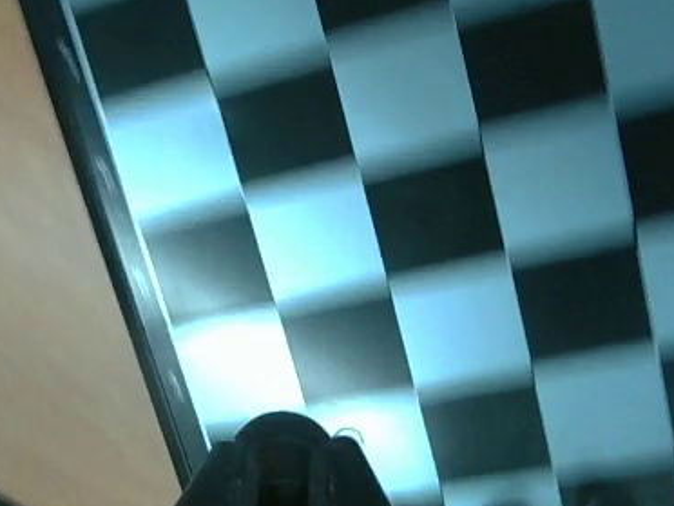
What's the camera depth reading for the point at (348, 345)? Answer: 19.9 cm
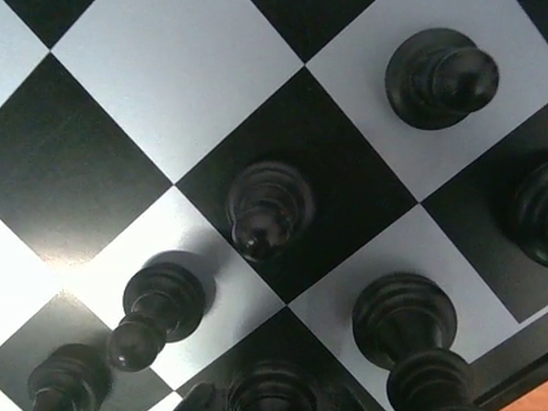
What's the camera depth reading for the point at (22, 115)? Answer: 9.4 cm
